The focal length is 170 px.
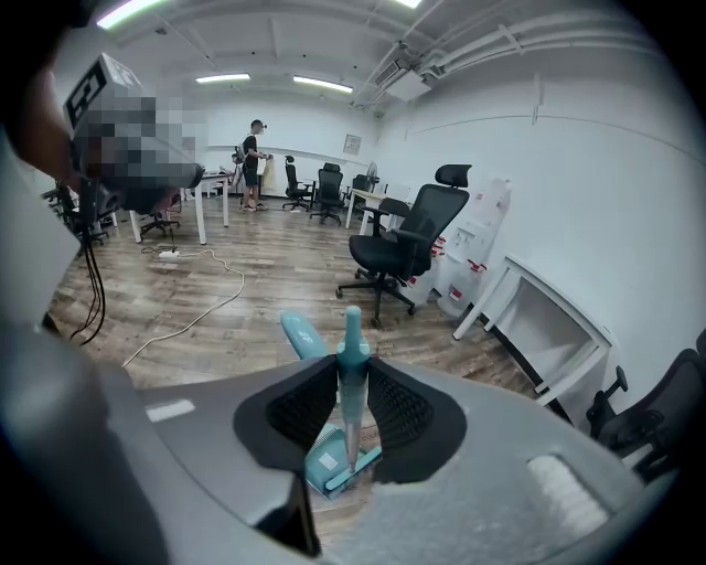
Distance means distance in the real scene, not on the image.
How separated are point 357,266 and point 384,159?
10.846ft

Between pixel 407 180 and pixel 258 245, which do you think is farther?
pixel 407 180

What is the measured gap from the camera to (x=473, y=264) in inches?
49.81

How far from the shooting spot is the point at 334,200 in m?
2.992

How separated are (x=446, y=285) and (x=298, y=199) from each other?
3.412 m

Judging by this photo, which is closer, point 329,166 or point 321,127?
point 329,166

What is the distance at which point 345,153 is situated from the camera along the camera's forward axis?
3.999m

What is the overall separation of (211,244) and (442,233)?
2783 mm

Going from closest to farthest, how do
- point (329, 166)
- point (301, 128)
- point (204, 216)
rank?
point (204, 216) → point (329, 166) → point (301, 128)

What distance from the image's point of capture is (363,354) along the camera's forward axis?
0.102 metres

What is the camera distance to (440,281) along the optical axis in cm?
164.8

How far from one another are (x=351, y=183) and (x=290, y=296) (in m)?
4.440

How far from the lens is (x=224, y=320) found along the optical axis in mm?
860

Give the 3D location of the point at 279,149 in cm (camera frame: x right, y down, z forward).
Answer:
(-193.0, -341.9, 355.7)

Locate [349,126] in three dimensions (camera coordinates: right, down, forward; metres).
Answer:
(-0.087, -4.106, 3.567)

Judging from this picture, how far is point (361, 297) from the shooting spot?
4.517 feet

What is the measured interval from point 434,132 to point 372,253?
252.9cm

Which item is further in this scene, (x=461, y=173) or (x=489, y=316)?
(x=489, y=316)

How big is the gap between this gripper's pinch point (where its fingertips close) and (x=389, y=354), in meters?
0.977

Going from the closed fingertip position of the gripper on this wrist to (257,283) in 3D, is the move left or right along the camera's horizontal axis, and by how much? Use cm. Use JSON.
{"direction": "left", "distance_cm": 75.2}

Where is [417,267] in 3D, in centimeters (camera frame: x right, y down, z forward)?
(42.8, -7.0, 104.8)

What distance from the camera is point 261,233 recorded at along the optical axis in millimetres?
2053

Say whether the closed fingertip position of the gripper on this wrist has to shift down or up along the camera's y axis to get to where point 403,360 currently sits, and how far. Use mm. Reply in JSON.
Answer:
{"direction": "down", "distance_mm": 450}

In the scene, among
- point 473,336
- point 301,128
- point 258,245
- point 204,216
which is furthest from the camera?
point 301,128

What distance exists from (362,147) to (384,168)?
49.34 inches

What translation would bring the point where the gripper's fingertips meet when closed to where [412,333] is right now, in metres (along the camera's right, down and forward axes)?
(0.442, 0.353, 1.034)

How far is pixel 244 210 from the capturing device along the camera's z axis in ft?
9.356
